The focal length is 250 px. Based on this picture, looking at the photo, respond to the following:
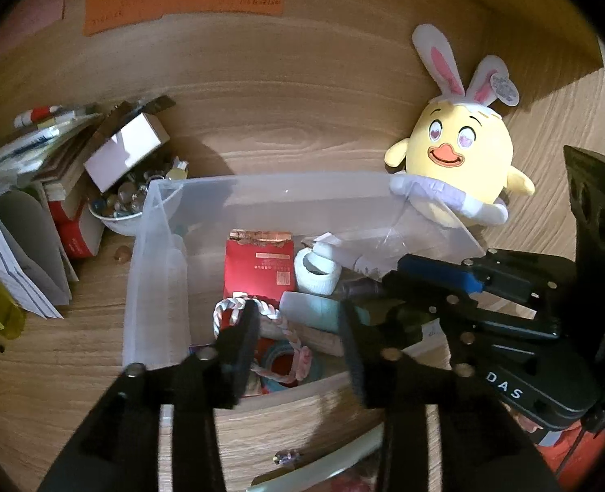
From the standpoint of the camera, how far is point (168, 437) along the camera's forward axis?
11.1cm

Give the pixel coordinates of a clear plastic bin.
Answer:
(268,180)

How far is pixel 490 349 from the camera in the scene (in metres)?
0.08

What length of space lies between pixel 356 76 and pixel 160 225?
0.887 ft

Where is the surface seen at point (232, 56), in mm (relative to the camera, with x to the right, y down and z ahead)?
(-70, -192, 192)

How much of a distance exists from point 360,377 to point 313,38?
0.969ft

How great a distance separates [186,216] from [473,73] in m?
0.43

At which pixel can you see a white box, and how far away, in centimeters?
(125, 152), 15.8 centimeters

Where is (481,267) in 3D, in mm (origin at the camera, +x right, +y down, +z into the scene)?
(111, 13, 126)

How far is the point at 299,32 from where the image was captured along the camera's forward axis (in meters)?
0.19

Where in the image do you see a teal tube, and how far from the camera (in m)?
[316, 310], 0.173 m

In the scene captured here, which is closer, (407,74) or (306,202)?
(306,202)

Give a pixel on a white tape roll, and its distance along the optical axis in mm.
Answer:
(316,274), 192 mm

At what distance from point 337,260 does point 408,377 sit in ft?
0.47

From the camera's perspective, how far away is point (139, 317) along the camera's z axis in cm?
9.8

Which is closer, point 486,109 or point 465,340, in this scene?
point 465,340

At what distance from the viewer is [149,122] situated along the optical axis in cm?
15.7

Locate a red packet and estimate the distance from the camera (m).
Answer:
(259, 266), 0.188 m

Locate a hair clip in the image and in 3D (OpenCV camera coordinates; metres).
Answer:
(286, 456), at (-0.010, 0.137, 0.119)

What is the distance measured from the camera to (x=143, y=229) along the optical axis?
129 mm

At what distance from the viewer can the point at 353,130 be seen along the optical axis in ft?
1.00

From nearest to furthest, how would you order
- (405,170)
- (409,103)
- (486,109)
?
(486,109)
(409,103)
(405,170)

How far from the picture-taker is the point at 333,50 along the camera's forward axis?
0.22 metres
